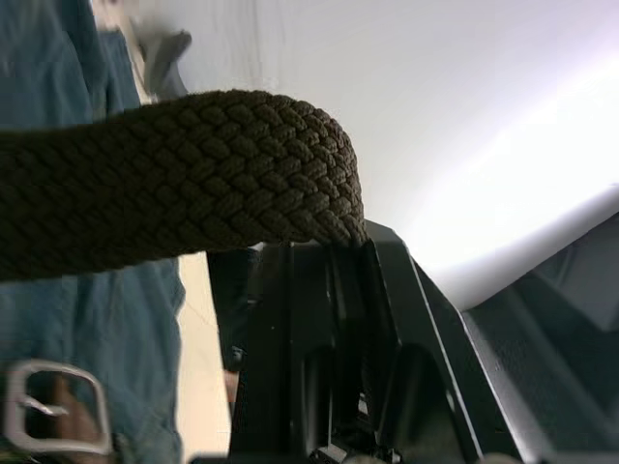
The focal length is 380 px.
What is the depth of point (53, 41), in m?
0.241
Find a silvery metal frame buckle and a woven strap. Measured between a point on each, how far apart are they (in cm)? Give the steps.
Silvery metal frame buckle: at (17, 401), depth ≈ 15.2 cm
Woven strap: at (214, 171), depth ≈ 6.6 cm
Gap in the image plane ≈ 12.7 cm
Depth gap = 15.2 - 6.6 = 8.6 cm
Total distance = √(gap in the image plane² + depth gap²) = √(12.7² + 8.6²) = 15.3 cm
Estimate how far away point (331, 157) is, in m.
0.072
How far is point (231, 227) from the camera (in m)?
0.067
